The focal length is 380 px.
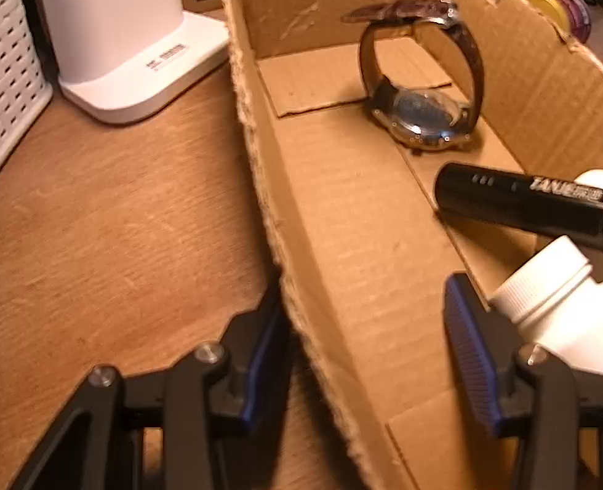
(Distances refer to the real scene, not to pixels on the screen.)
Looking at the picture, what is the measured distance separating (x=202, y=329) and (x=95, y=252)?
0.058 m

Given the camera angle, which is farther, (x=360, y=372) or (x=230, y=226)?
(x=230, y=226)

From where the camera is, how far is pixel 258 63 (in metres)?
0.197

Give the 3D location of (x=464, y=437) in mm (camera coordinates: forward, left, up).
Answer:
(102, -48, -64)

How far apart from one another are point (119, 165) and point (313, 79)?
0.110 m

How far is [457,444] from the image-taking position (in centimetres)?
10.1

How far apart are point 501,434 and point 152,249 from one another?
0.431 feet

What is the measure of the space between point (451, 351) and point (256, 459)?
0.241 feet

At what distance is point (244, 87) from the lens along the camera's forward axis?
9.0 centimetres

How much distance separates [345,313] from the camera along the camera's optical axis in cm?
12.7

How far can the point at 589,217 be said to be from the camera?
0.088 m

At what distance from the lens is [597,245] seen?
88 mm

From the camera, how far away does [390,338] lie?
122 millimetres

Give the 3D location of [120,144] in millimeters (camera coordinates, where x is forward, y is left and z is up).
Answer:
(170, 93, 46)

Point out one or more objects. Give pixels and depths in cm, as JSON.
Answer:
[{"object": "watch", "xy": [419, 79], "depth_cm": 18.5}, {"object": "cardboard box", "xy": [358, 221], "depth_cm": 14.5}, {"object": "flashlight", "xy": [544, 206], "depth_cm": 10.1}]

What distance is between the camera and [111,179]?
15.9 cm

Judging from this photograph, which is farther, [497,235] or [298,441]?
[497,235]

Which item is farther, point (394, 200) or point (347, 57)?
point (347, 57)
